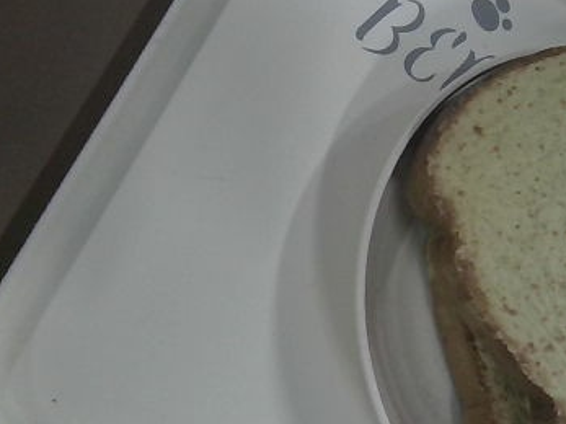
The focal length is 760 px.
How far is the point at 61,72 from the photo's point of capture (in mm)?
249

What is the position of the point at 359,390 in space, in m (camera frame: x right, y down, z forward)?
(0.028, 0.064, 0.272)

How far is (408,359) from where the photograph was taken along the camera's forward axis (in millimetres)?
279

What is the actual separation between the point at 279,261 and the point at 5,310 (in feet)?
0.289

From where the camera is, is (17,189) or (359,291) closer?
(17,189)

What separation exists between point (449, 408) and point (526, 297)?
66 millimetres

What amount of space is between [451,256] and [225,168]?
8.2cm

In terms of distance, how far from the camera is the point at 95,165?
0.801ft

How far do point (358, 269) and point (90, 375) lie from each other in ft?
0.317

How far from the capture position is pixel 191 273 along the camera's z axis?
25.5 centimetres

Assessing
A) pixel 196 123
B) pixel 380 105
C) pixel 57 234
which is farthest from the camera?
pixel 380 105

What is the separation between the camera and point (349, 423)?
26.9 centimetres

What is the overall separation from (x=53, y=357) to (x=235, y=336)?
57 mm

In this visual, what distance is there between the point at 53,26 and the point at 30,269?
7.9cm

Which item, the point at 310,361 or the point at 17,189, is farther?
the point at 310,361

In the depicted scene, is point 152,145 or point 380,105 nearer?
point 152,145

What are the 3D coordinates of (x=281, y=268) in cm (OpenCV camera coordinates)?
(0.0, 2.0, 26.6)

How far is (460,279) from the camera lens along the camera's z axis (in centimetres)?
23.9

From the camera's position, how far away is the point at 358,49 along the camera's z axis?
284 millimetres

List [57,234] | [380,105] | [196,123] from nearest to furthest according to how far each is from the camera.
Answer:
[57,234]
[196,123]
[380,105]

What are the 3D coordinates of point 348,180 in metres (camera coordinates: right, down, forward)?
(0.024, -0.012, 0.278)

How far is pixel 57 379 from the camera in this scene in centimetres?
23.9

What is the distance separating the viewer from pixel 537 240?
0.244 metres
